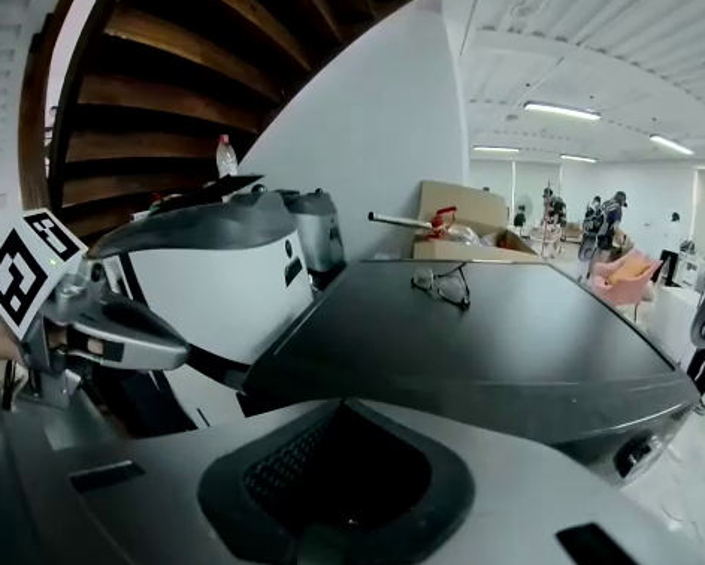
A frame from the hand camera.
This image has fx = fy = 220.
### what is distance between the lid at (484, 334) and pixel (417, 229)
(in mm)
As the crow flies, the lid at (484, 334) to pixel (417, 229) is 767 millimetres.

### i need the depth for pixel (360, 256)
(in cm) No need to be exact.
The depth of pixel (360, 256) is 165 centimetres.

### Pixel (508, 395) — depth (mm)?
Relative to the camera, pixel (508, 395) sits at a depth of 187 millimetres.

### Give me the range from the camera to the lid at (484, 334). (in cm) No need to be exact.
The distance from the camera to the lid at (484, 334) is 29 centimetres.

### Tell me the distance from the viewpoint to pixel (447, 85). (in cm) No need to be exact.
The z-distance from the camera to pixel (447, 85) is 110 centimetres.

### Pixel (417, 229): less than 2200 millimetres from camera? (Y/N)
Y

